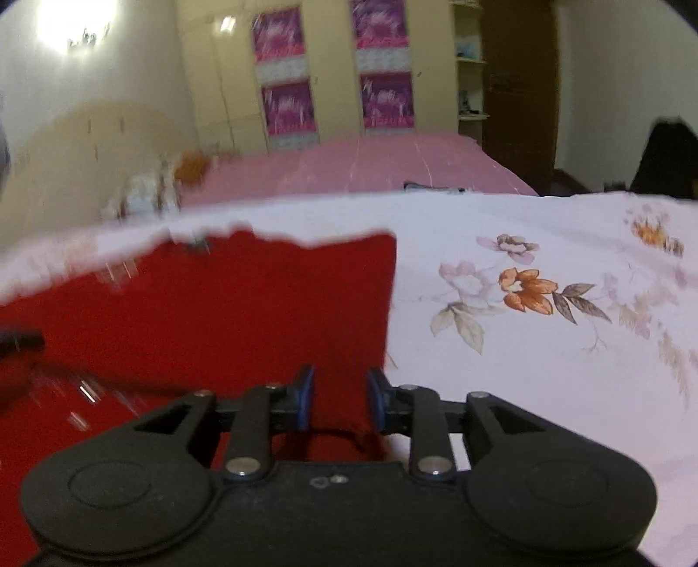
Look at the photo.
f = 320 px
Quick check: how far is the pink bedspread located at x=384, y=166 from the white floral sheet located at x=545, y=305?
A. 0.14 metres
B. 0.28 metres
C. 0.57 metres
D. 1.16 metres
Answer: D
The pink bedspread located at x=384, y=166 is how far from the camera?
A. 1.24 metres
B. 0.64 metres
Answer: A
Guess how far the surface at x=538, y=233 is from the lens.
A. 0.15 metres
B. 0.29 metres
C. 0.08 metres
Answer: B
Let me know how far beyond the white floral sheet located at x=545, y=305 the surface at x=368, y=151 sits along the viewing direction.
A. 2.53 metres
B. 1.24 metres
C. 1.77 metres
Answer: B
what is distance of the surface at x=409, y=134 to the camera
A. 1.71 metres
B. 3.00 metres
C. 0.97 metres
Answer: A
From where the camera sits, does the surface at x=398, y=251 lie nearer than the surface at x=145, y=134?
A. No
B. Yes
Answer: B
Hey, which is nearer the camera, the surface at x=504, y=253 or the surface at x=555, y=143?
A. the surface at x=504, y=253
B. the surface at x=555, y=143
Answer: A
